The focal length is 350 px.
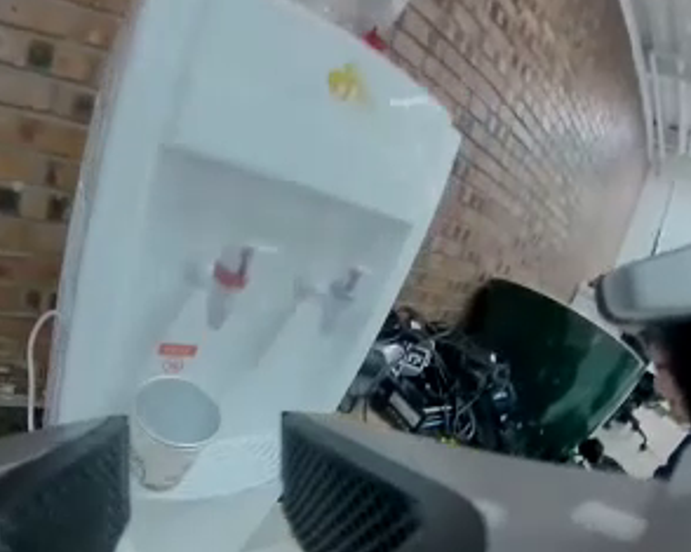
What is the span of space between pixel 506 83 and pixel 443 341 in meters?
0.844

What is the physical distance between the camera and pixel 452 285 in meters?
1.383

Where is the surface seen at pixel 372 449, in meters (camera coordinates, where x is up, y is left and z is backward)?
(-0.038, -0.007, -0.078)

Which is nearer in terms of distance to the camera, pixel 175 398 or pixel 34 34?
pixel 175 398

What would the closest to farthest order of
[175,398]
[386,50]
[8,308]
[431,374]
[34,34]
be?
[175,398] < [34,34] < [8,308] < [386,50] < [431,374]

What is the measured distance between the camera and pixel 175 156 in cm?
17.5

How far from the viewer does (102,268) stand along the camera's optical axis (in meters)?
0.176

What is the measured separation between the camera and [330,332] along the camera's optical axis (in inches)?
13.28

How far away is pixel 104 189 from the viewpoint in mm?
158

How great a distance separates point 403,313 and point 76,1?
928 mm

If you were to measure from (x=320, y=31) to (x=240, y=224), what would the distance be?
134 millimetres

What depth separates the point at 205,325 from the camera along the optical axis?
10.45 inches

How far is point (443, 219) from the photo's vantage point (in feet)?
3.787

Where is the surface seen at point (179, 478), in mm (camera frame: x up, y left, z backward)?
(-186, 135, -271)

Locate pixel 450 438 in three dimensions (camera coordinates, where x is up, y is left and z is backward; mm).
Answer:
(-366, -252, -819)

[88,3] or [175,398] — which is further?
[88,3]

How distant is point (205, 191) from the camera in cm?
19.6

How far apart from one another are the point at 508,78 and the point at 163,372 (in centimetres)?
131.5

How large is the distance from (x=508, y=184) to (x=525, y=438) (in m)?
0.969

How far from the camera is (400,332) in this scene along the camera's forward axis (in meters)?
0.869

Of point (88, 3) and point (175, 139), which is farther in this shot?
point (88, 3)

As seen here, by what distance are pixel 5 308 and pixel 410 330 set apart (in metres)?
0.877

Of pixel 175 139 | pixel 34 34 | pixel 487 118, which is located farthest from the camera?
pixel 487 118
